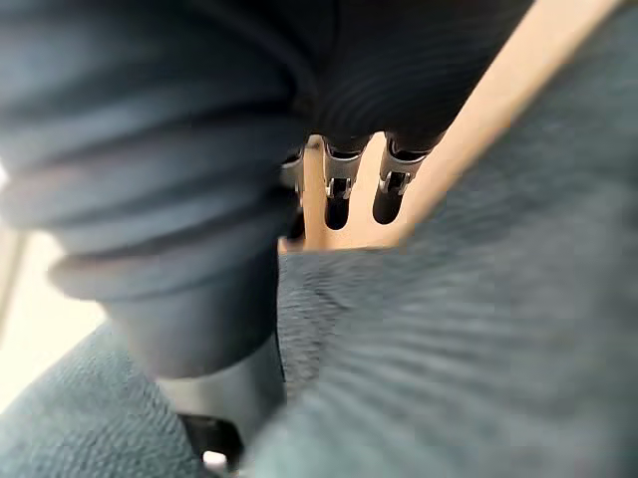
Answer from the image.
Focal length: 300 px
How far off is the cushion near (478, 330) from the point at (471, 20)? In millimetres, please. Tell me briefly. I'd say 61 mm.
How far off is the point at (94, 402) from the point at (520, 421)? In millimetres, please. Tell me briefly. I'd say 141 mm.
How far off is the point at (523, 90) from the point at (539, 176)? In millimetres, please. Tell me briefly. I'd say 171 mm.
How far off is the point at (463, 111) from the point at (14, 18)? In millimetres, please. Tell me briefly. I'd say 241 mm.
